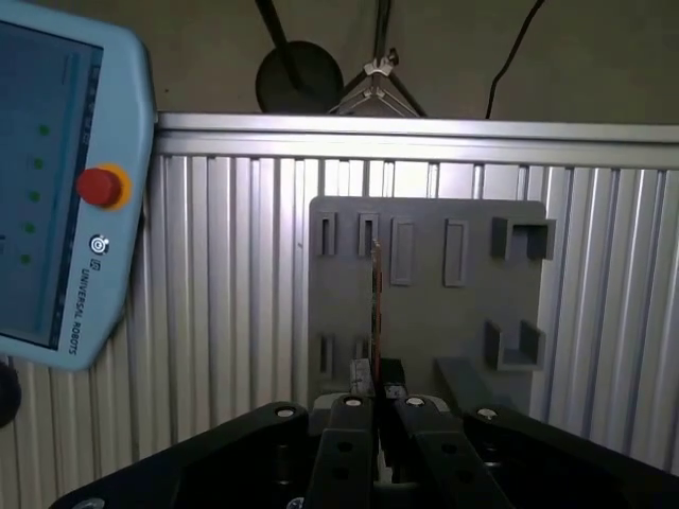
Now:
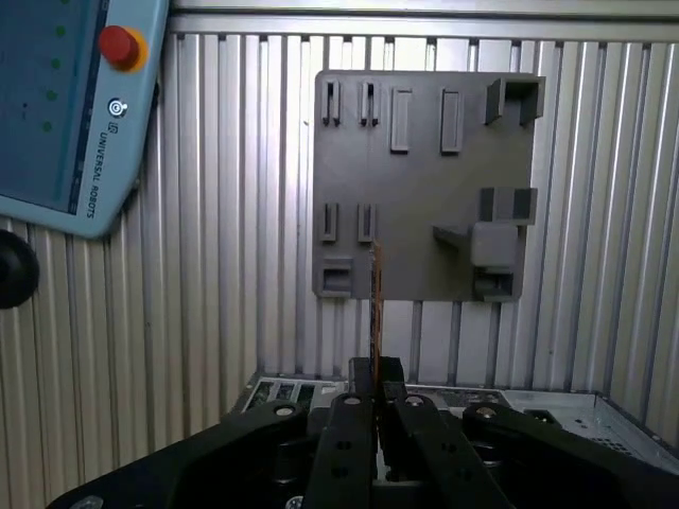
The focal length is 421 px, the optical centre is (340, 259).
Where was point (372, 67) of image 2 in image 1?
[371, 192]
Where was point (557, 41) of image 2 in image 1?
[567, 166]
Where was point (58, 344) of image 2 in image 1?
[42, 466]
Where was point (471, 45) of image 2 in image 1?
[476, 166]
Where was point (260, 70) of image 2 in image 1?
[251, 193]
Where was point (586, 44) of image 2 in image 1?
[597, 170]
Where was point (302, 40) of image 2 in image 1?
[296, 161]
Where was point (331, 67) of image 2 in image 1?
[327, 192]
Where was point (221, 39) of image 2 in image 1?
[210, 159]
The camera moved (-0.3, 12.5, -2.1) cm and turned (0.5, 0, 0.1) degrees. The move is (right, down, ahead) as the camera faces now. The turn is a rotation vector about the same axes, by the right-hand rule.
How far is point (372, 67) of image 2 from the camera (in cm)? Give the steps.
Same point in image 1: (371, 192)
Lens distortion: small
Without the rotation = (371, 192) rotated by (-0.5, 0, -0.1) degrees = (371, 196)
Shift in y = 196 - 67 = 129 px
Pixels from centre = 196 - 259 = -63 px
Depth = (focal length × move down - pixels from centre × move ahead) / shift = (421 × 12.5 - (-63) × (-2.1)) / 129 = (5262.5 - 132.3) / 129 = 5130.2 / 129 = 39.8 cm
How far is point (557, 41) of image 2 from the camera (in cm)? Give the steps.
Same point in image 1: (567, 166)
Lens distortion: small
Without the rotation = (567, 166) rotated by (-0.5, 0, -0.1) degrees = (566, 169)
Shift in y = 169 - 41 = 128 px
Pixels from centre = 169 - 259 = -90 px
Depth = (focal length × move down - pixels from centre × move ahead) / shift = (421 × 12.5 - (-90) × (-2.1)) / 128 = (5262.5 - 189) / 128 = 5073.5 / 128 = 39.6 cm
